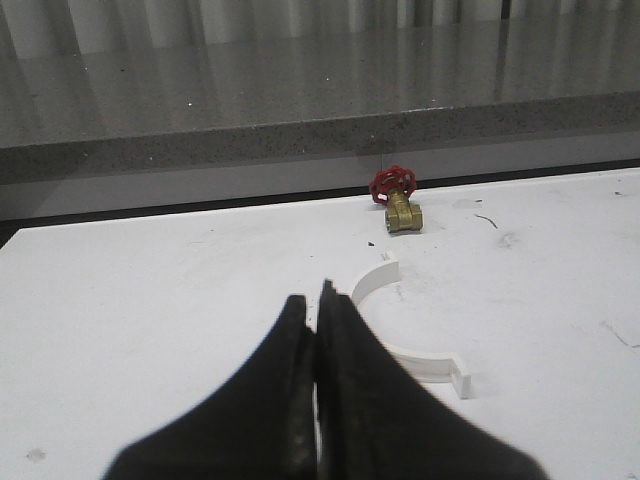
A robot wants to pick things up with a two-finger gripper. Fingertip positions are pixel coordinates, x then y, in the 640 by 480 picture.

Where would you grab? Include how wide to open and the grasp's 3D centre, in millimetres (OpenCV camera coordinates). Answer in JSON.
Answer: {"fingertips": [[348, 275], [397, 293]], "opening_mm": 49, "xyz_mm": [43, 56, 414]}

